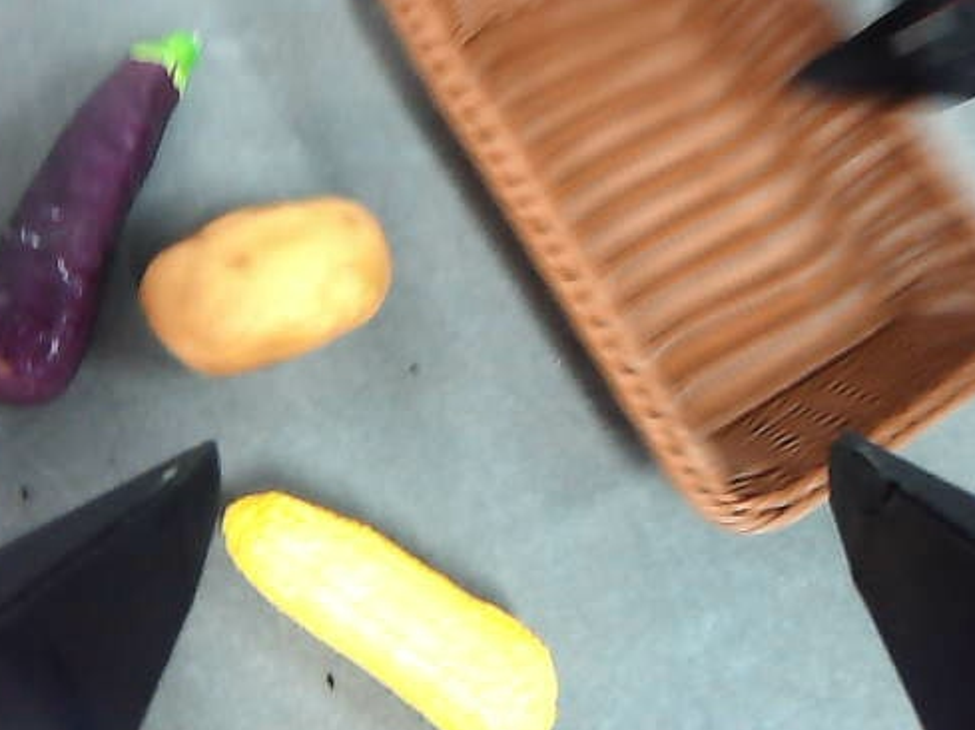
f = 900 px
Input: If the potato @ (276, 278) were pushed directly away from the dark purple eggplant @ (36, 304), would it move to the right or left in the image?
Output: right
Input: Suppose I flip the picture like a mirror. Where does the dark purple eggplant @ (36, 304) land relative to the potato @ (276, 278): right or left?
Output: right
Input: If something struck the brown wicker basket @ (776, 278) on its right as seen in the photo, would the brown wicker basket @ (776, 278) move toward the edge or the middle of the frame?
Output: the middle
